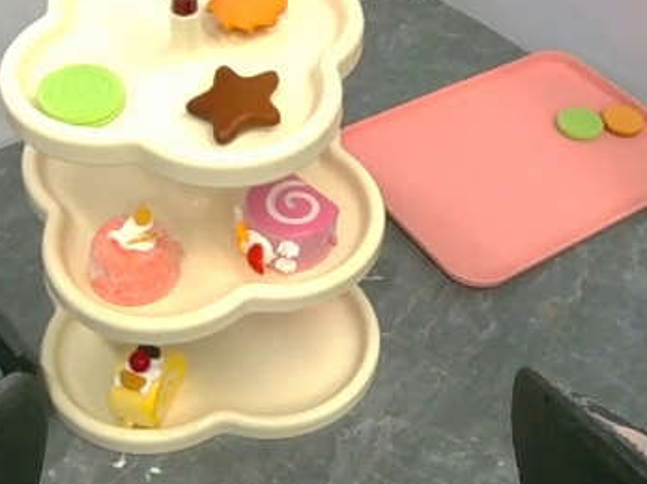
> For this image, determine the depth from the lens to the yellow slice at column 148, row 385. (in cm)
Around 53.5 cm.
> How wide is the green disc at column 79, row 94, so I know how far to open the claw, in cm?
Around 4.4 cm, I'd say.
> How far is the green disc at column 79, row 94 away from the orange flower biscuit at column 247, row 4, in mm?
Looks like 110 mm.
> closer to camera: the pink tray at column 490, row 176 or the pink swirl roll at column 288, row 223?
The pink swirl roll is closer to the camera.
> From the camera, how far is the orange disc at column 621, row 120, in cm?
About 78.5 cm from the camera.
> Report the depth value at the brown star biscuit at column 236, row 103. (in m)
It's roughly 0.412 m from the lens.
